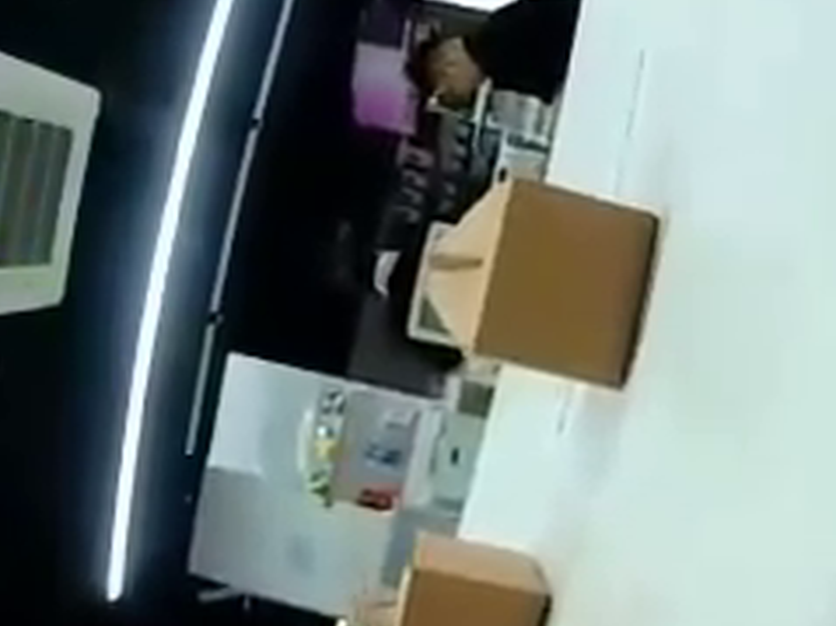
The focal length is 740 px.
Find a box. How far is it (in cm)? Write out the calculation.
Pixel: (540, 278)
Opposite edges: (517, 361), (559, 188)
Apparent size = √((559 − 517)² + (361 − 188)²) = 178 px
Physical size ≈ 9.4 cm
Distance from the camera = focal length × physical size ÷ apparent size = 740 × 9.4 ÷ 178 = 39.1 cm
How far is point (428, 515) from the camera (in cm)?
344.2
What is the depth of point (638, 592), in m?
0.270
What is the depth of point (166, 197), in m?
3.792
